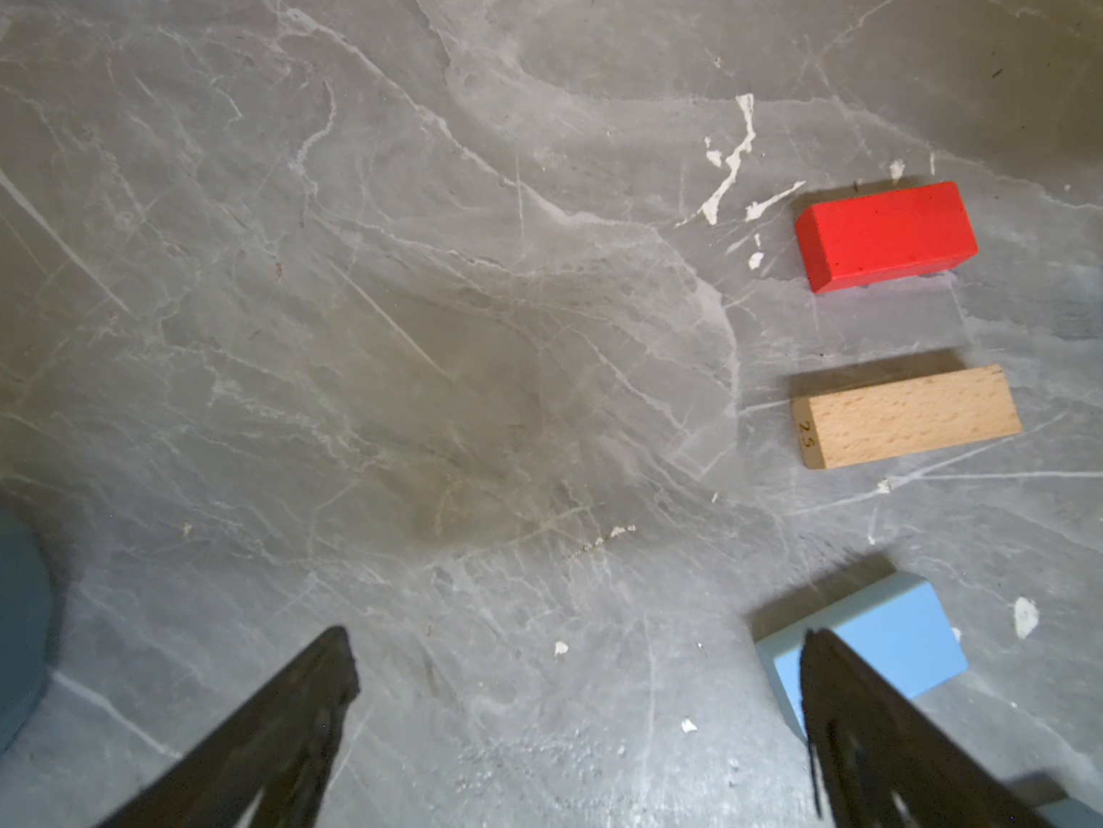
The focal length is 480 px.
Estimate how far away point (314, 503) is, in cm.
17.3
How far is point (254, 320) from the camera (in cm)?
18.4
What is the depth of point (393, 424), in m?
0.178
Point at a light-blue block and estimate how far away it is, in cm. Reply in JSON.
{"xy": [890, 622], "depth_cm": 15.7}
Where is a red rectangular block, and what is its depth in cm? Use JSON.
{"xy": [904, 232], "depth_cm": 18.3}
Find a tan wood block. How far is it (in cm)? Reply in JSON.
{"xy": [880, 421], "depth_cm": 17.0}
